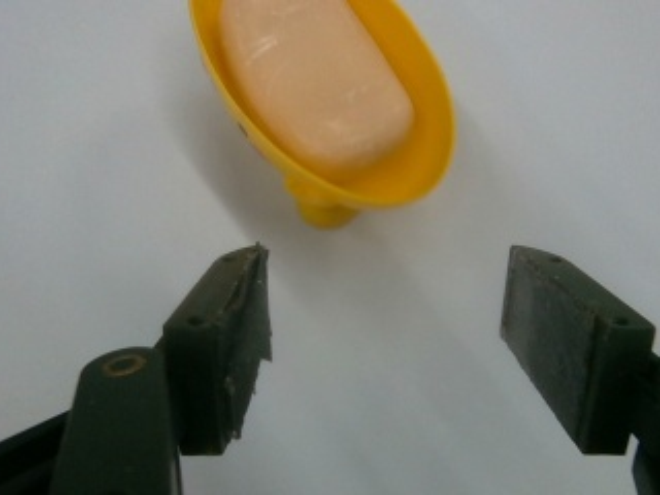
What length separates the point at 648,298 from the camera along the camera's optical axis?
0.20 metres

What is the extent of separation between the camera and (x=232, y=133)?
207 millimetres

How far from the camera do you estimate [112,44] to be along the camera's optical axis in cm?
21.7

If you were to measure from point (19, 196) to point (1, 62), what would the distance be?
69 mm

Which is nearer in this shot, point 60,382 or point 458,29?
point 60,382

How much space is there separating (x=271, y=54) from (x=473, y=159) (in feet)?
0.35

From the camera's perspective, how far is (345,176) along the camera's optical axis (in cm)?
16.1

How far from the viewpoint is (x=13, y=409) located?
0.17m

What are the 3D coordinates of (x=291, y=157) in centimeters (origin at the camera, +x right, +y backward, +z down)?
(-1.3, -15.5, -3.1)

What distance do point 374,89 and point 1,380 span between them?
175mm

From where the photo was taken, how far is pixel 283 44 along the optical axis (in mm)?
167

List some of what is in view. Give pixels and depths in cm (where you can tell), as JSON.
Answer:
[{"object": "soap", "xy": [316, 73], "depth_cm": 16.4}, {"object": "dish", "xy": [425, 135]}]

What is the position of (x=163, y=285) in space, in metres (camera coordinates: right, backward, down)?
(-0.067, -0.184, 0.015)

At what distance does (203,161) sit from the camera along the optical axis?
20.2cm

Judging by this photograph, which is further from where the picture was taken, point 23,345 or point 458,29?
point 458,29

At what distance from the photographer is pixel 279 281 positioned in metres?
0.19
